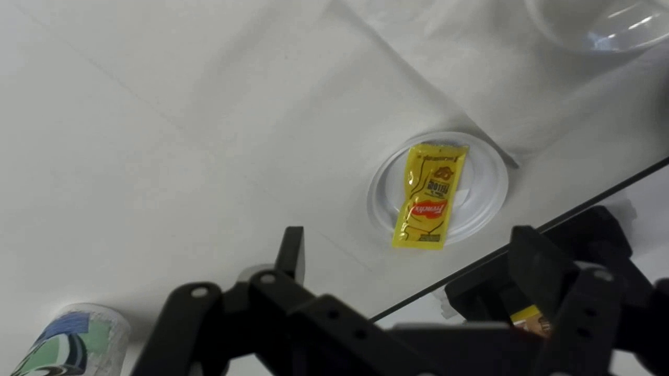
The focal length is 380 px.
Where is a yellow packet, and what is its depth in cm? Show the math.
Pixel: (435, 161)
Endpoints: (405, 191), (452, 201)
Apparent size = √((452 − 405)² + (201 − 191)²) = 48 px
True size ≈ 3.3 cm
Depth = focal length × true size / apparent size = 380 × 3.3 / 48 = 26.1 cm
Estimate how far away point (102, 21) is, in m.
0.187
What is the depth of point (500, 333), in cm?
9.4
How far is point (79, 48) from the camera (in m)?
0.194
